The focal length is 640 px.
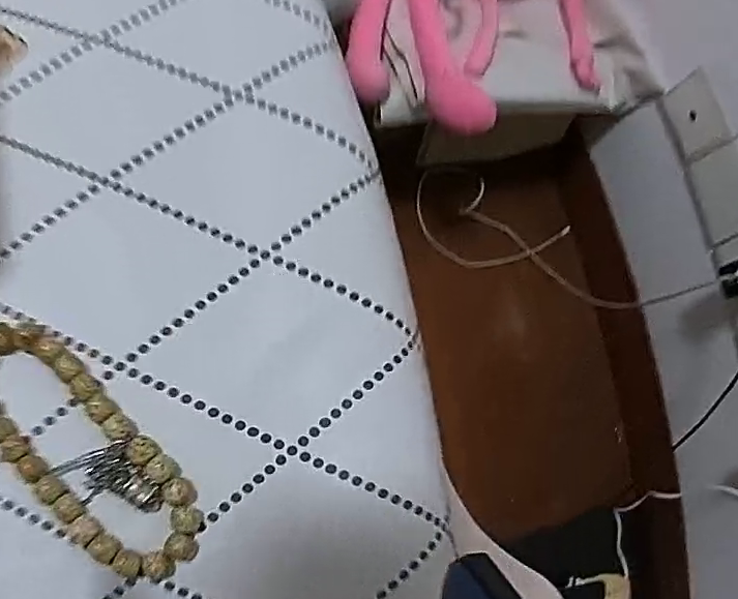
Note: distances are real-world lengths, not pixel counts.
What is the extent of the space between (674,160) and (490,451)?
39.6cm

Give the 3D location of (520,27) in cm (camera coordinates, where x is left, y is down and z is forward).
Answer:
(-18.6, -30.7, 67.0)

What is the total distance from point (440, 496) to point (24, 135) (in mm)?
200

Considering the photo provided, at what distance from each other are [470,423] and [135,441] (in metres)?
0.579

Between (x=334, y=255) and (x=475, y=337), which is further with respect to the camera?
(x=475, y=337)

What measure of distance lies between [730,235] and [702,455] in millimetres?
250

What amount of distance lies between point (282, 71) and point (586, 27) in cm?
55.4

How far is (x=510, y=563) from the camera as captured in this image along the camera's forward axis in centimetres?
29.2

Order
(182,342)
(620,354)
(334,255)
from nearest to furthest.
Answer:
(182,342)
(334,255)
(620,354)

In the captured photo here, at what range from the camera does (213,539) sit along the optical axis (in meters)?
0.188

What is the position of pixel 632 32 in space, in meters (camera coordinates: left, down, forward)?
(-0.318, -0.305, 0.646)

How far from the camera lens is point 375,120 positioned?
583mm

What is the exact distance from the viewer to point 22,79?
212 mm

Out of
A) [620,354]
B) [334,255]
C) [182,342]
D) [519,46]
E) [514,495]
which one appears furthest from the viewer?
[620,354]

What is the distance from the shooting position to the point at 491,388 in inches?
29.16

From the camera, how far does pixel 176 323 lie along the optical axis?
204 mm

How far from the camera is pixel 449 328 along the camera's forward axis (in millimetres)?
743

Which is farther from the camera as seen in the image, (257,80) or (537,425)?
(537,425)

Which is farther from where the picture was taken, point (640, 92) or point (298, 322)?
point (640, 92)

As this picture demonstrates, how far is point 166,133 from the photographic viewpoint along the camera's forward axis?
22.3 centimetres

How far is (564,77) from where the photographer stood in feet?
2.150

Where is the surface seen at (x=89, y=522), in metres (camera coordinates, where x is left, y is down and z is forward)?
(0.084, 0.069, 0.174)

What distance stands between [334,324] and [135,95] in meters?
0.115
